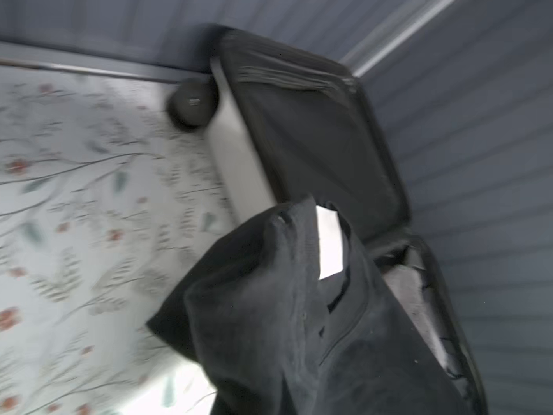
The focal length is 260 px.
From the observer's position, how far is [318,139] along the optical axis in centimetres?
46.0

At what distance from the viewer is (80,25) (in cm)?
29.7

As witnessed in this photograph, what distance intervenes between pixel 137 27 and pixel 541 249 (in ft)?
2.341

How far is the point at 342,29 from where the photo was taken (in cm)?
52.8

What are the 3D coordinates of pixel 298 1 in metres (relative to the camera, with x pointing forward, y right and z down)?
(0.415, 0.031, -0.296)

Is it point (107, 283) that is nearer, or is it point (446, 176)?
point (107, 283)

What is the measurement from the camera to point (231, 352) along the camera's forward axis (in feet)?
0.254

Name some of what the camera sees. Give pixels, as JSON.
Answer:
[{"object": "shirt", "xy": [281, 322]}]

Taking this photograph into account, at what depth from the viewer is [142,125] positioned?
1.093ft

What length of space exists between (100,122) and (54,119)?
0.147ft

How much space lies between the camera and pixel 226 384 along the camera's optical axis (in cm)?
7.3

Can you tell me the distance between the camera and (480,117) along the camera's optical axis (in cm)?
51.7

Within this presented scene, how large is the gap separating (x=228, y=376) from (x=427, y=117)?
62.9cm

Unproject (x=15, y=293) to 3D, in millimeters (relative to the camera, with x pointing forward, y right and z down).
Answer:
(205, -229, 70)

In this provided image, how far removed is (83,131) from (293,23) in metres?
0.368

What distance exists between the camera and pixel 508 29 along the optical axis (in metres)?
0.477

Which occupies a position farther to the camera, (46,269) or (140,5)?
(140,5)

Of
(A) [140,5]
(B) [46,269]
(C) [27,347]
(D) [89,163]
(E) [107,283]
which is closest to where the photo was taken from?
(C) [27,347]
